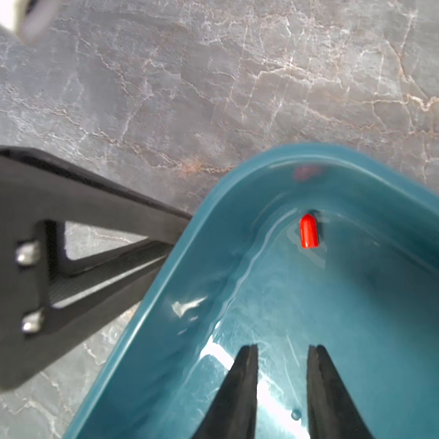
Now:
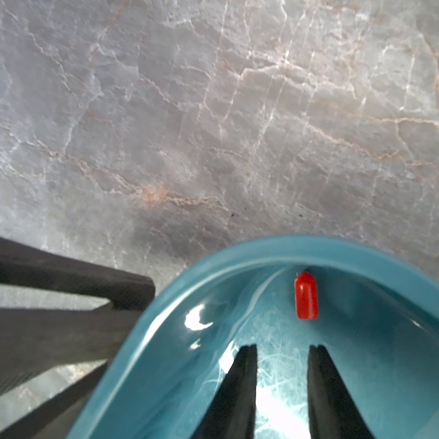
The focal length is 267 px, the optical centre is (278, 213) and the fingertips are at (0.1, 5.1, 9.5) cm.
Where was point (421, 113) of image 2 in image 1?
[389, 95]
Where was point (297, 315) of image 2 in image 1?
[302, 248]
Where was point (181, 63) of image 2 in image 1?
[213, 69]
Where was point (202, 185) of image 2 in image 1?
[228, 157]
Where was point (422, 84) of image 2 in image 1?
[390, 75]
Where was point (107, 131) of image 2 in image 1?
[156, 121]
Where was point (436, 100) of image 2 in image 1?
[400, 86]
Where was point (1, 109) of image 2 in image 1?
[74, 110]
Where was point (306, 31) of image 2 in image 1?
[305, 43]
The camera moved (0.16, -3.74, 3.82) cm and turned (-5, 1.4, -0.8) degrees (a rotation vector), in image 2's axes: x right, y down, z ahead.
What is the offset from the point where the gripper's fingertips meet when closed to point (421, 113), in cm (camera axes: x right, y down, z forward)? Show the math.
Same point in image 1: (389, 95)
Lens distortion: small, but non-square pixels can throw off triangulation
Depth by eye ≈ 11.6 cm
Right of the camera ≈ 6.2 cm
Down from the camera ≈ -4.1 cm
Offset = (right, down, depth) − fingertips = (6.2, -4.1, 11.6) − (0.1, 5.1, 9.5) = (6.1, -9.2, 2.1) cm
Would closing now pinch that exact spot? no
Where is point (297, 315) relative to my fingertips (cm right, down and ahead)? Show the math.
Same point in image 1: (302, 248)
Lens distortion: small
Without the rotation = (302, 248) rotated by (5, -1.4, 0.8) degrees = (295, 225)
Parallax in y = 225 − 315 = -90 px
Pixels from centre = 225 − 213 = 12 px
Depth = (focal length × move down − pixels from centre × move ahead) / parallax = (267 × (-3.74) − 12 × 3.82) / (-90) = (-998.58 − 45.84) / (-90) = -1044.42 / (-90) = 11.6 cm
Right of the camera ≈ 0.8 cm
Down from the camera ≈ 4.2 cm
Offset = (right, down, depth) − fingertips = (0.8, 4.2, 11.6) − (0.1, 5.1, 9.5) = (0.7, -0.9, 2.1) cm
Would closing now pinch that exact spot? no
